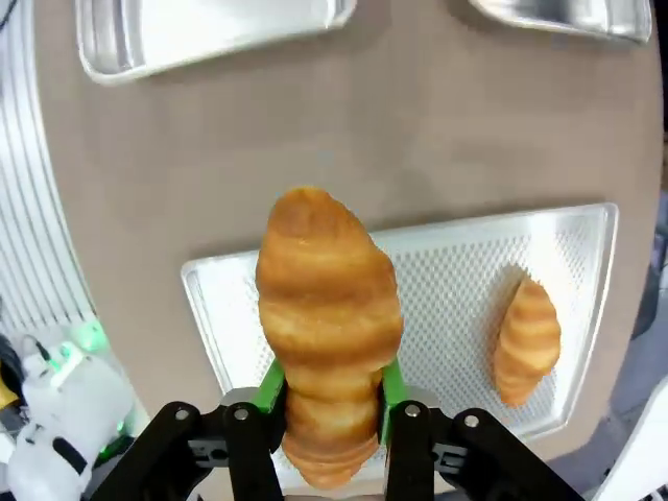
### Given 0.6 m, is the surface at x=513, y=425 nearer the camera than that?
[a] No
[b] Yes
[b]

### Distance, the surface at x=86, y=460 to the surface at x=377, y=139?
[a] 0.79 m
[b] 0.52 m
[b]

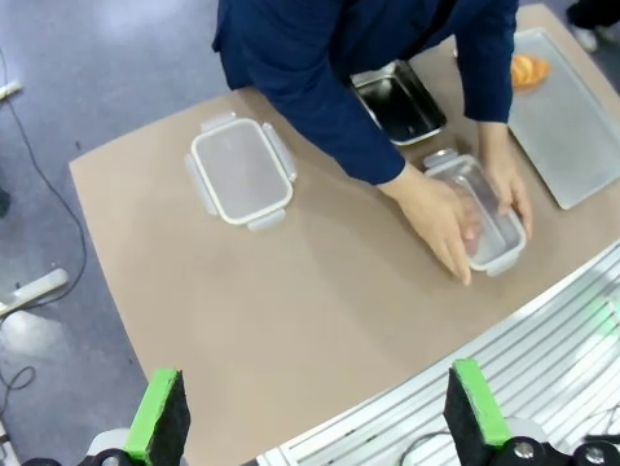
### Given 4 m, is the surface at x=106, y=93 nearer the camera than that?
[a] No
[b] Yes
[b]

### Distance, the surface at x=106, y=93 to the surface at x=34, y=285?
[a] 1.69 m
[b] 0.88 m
[b]

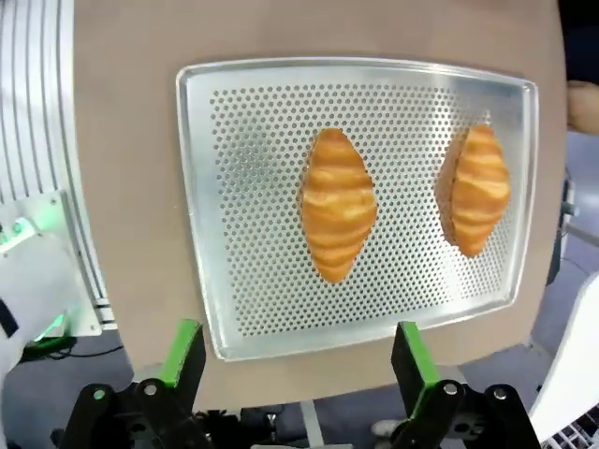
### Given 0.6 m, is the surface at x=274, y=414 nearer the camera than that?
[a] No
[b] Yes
[a]

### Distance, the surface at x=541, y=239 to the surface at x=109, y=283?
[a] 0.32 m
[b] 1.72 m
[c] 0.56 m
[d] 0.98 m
[c]

